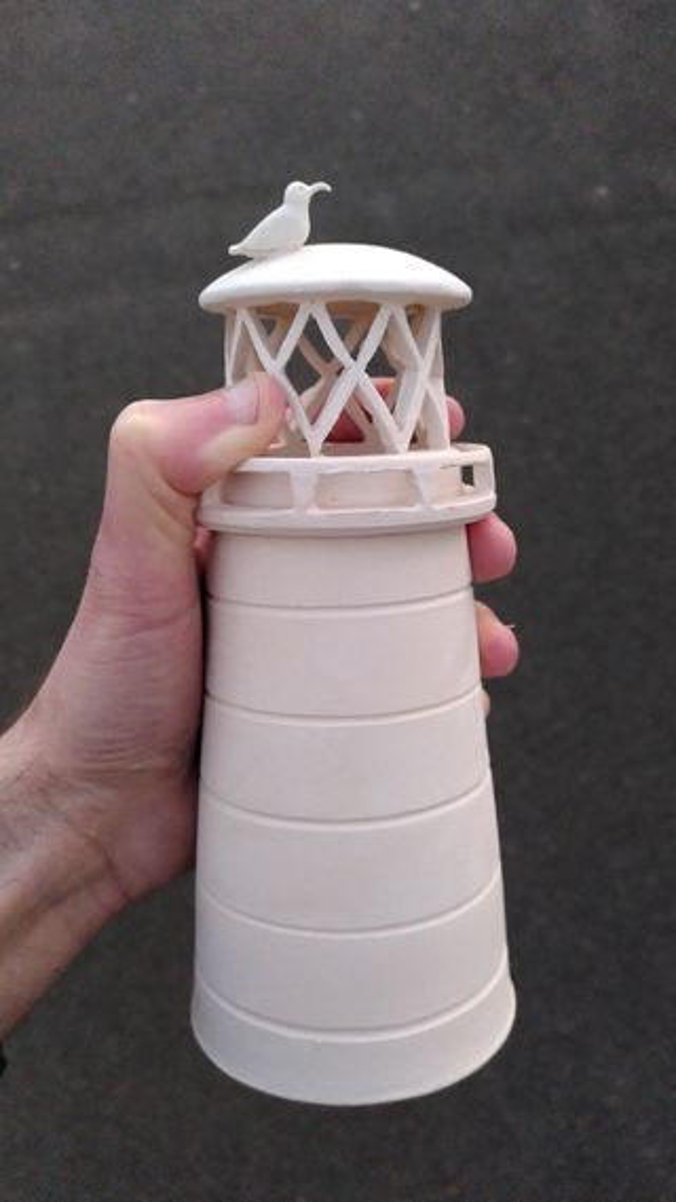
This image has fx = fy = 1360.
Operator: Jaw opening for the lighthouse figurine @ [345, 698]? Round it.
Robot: I'd say 0.07 meters.
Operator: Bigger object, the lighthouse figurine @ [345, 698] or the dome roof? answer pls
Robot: The bigger one is the lighthouse figurine.
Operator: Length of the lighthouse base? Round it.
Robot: It measures roughly 0.08 meters.
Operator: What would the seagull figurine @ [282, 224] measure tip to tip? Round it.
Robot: Roughly 0.03 meters.
